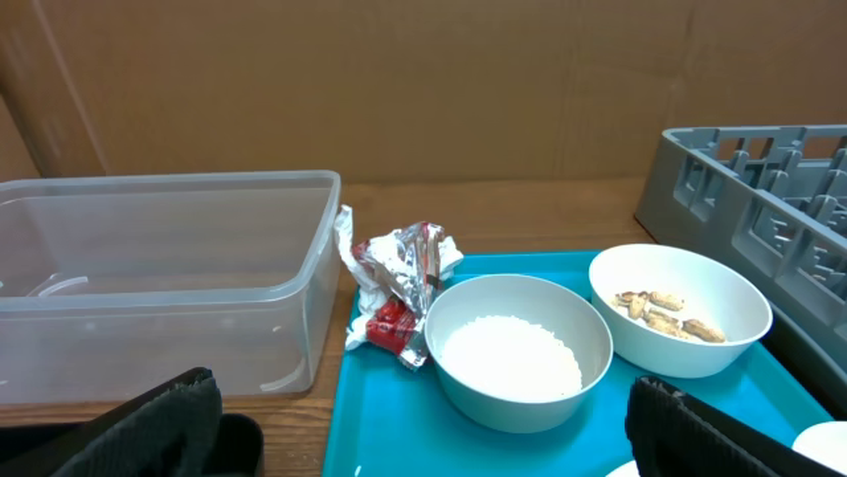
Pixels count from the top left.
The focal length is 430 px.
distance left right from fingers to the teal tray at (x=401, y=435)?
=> Left by 1.4 centimetres
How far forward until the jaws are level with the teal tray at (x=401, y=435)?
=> 11.7 centimetres
